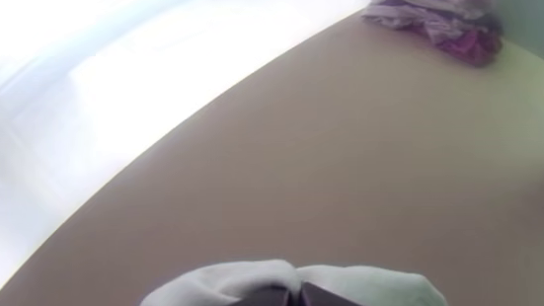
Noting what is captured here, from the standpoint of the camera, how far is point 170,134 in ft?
1.946

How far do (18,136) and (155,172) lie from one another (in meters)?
0.289

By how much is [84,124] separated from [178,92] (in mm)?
216

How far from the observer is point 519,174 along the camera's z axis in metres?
0.426

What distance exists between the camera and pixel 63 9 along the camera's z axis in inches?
18.78

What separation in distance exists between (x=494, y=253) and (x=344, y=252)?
0.201 metres

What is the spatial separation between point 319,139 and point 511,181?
31.0 cm

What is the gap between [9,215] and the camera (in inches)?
20.76

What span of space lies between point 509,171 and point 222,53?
63.0 cm

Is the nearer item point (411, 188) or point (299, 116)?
point (411, 188)

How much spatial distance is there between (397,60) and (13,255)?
899 mm

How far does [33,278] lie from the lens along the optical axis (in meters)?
0.433

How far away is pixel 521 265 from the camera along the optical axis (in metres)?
0.335

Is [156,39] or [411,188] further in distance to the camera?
[156,39]

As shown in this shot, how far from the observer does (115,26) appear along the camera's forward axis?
22.32 inches

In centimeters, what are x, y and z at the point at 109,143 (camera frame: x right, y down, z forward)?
(-33.6, -2.8, 64.9)

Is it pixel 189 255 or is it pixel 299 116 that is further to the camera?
pixel 299 116

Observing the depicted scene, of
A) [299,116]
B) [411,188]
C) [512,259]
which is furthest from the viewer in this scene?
[299,116]

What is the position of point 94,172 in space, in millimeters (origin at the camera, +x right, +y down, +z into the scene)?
(-372, 29, 645)

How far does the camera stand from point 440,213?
40.8 centimetres

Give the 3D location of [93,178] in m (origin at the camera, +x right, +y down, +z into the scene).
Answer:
(-0.376, 0.041, 0.647)

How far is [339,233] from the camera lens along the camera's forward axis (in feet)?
1.355

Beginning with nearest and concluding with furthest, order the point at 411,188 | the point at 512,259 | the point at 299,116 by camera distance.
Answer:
the point at 512,259, the point at 411,188, the point at 299,116
